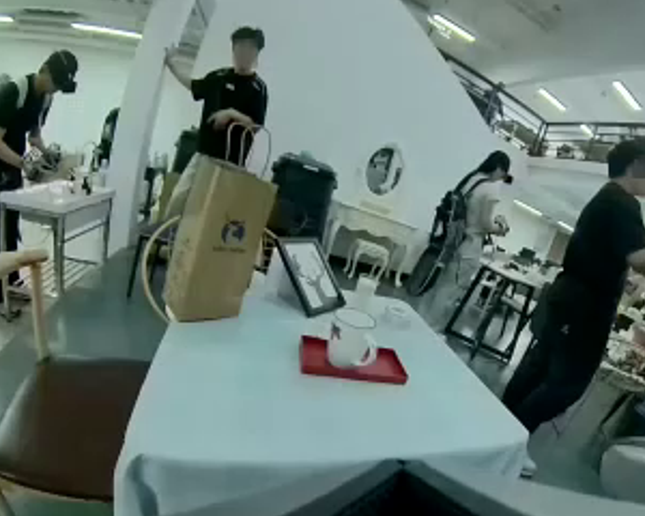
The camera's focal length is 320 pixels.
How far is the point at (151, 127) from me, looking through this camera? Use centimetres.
Maybe 255.6 cm.
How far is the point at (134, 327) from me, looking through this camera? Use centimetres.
Maybe 172.0 cm.
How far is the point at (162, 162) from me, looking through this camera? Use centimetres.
Maybe 312.1 cm.
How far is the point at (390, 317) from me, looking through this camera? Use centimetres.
Maybe 80.9 cm.
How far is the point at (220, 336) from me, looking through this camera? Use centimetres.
Maybe 56.9 cm.
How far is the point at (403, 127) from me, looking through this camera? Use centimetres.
Maybe 350.2 cm.
